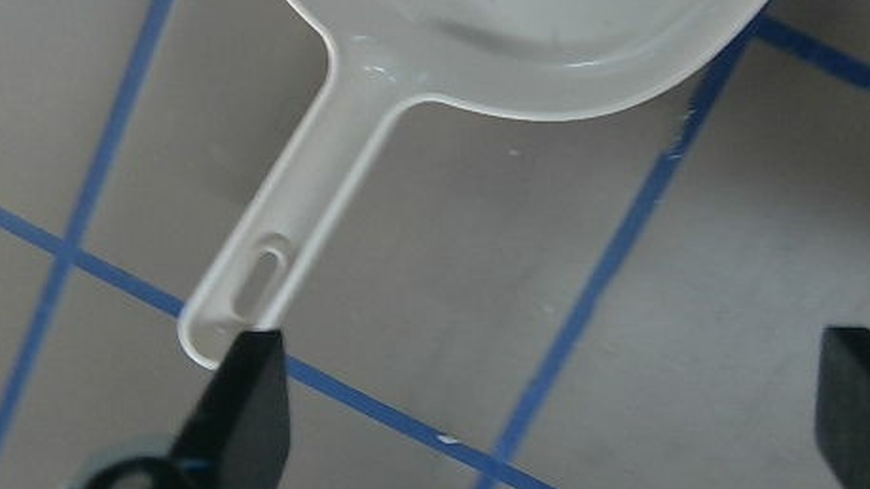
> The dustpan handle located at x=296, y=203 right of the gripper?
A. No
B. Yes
A
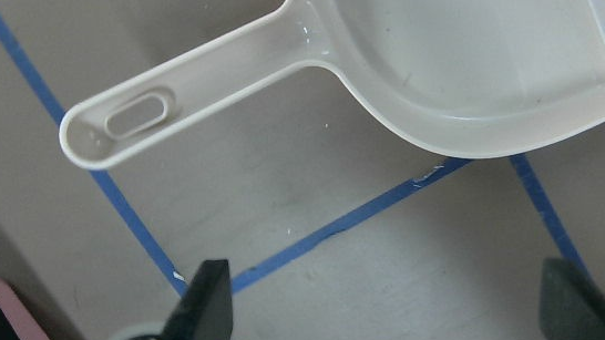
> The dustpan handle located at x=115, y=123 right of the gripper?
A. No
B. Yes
A
